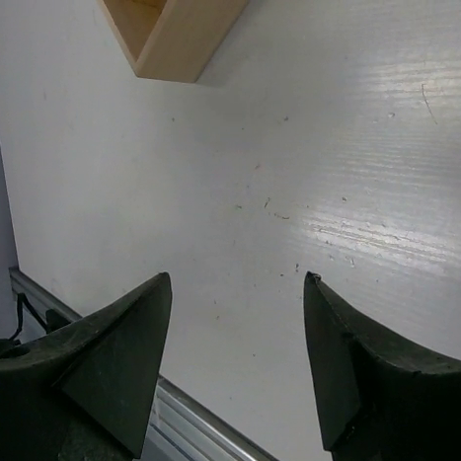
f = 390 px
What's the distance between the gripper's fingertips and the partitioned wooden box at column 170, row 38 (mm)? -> 189 mm.
